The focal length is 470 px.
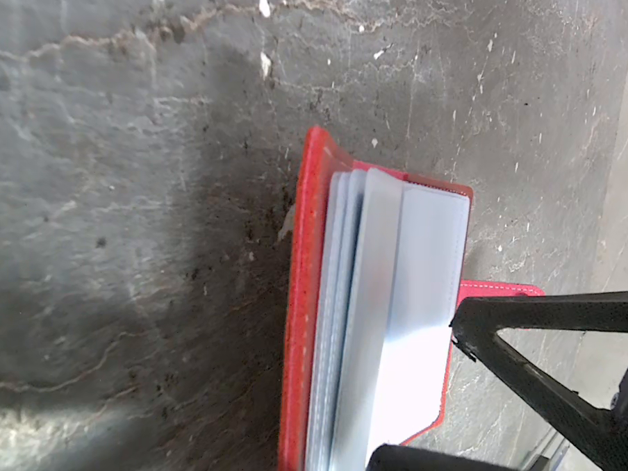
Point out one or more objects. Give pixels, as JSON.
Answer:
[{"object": "pale blue-clear sleeves", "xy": [396, 292]}]

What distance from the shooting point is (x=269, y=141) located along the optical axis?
119 mm

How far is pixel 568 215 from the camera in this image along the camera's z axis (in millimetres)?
444

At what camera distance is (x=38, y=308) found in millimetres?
79

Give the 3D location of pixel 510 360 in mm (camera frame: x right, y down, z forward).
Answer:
(70, 42, 168)

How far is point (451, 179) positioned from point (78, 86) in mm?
168

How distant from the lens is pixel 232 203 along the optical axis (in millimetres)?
111

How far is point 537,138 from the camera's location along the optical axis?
31.9 cm

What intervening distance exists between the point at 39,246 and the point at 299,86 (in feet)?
0.245

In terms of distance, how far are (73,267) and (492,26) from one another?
0.710 feet

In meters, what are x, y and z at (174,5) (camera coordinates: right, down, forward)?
(-0.028, -0.043, 0.094)

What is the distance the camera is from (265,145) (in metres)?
0.118

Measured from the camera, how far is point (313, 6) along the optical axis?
12.6cm

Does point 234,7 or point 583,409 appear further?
point 583,409

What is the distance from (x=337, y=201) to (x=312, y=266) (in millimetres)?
16

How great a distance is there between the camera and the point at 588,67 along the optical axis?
413mm

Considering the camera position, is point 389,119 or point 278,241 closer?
point 278,241

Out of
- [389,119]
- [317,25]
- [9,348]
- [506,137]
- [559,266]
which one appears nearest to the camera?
[9,348]
